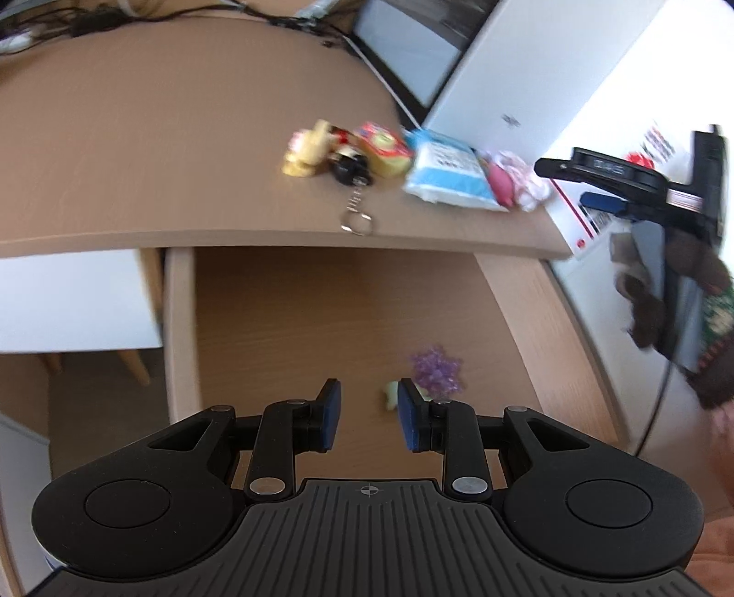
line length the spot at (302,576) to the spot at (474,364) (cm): 40.2
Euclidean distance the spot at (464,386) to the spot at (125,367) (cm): 92.4
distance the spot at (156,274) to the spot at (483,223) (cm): 29.4
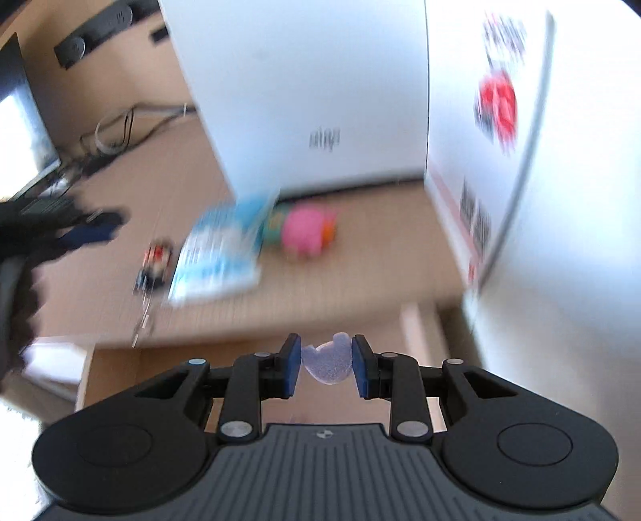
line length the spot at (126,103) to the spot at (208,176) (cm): 38.5
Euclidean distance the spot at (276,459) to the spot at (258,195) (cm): 28.2
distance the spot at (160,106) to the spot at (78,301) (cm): 47.3
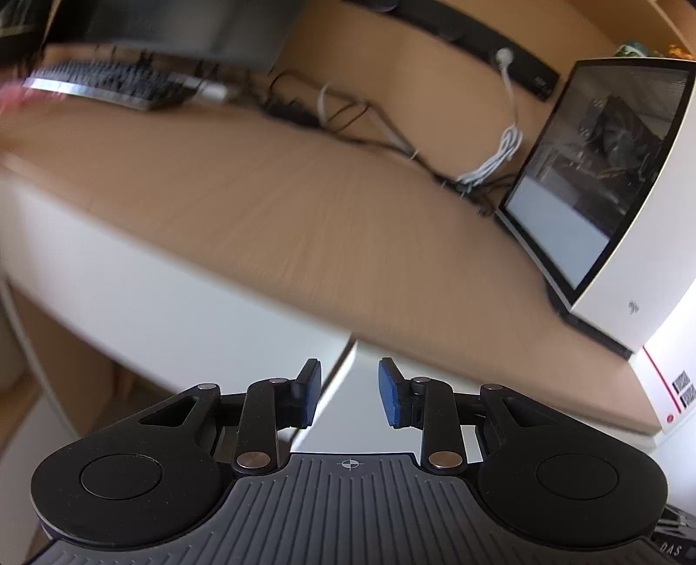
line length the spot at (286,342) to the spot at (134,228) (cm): 12.9
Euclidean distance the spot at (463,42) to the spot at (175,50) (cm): 56.6
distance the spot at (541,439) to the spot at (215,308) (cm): 20.0
